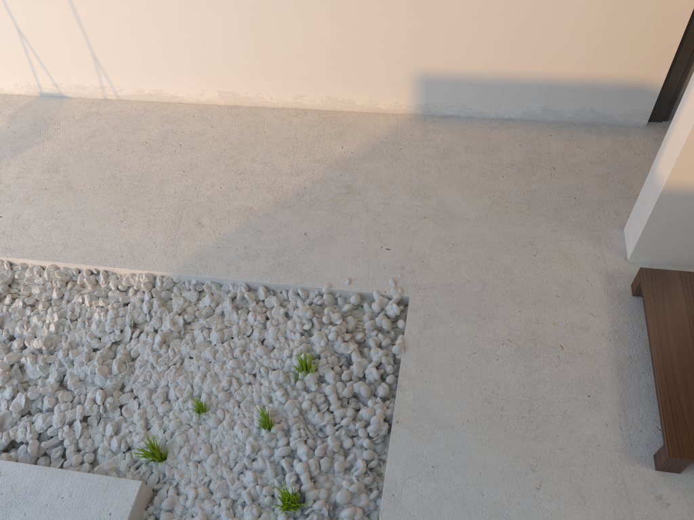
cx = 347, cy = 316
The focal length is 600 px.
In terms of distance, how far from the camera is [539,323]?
2.08 metres

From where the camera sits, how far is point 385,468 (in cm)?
187

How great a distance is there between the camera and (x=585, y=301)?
6.98 ft

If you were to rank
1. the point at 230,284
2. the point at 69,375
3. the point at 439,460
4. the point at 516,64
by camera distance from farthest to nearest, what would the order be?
the point at 516,64 > the point at 230,284 > the point at 69,375 > the point at 439,460

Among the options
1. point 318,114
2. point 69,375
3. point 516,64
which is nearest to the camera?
point 69,375

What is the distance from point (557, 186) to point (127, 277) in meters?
1.78

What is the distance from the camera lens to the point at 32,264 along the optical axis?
2.44 m

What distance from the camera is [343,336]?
6.94 feet

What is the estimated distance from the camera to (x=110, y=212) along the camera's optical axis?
2551 millimetres

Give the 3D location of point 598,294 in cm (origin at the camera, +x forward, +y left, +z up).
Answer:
(214, -90, 8)

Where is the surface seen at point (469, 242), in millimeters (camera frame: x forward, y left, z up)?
(2326, -475, 287)

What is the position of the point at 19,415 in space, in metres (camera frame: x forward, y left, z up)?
(2.01, 1.10, -0.33)

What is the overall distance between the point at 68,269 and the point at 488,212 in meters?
1.71

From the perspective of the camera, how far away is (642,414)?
1.86 m

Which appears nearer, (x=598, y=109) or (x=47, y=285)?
(x=47, y=285)

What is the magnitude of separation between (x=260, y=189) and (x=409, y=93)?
82 centimetres

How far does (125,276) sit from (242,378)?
71 cm

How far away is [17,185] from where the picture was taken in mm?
2695

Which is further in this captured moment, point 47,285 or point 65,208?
point 65,208

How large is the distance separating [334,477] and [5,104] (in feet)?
8.70

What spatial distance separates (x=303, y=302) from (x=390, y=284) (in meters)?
0.33

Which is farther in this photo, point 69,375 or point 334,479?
point 69,375

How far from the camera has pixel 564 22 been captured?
2363 millimetres
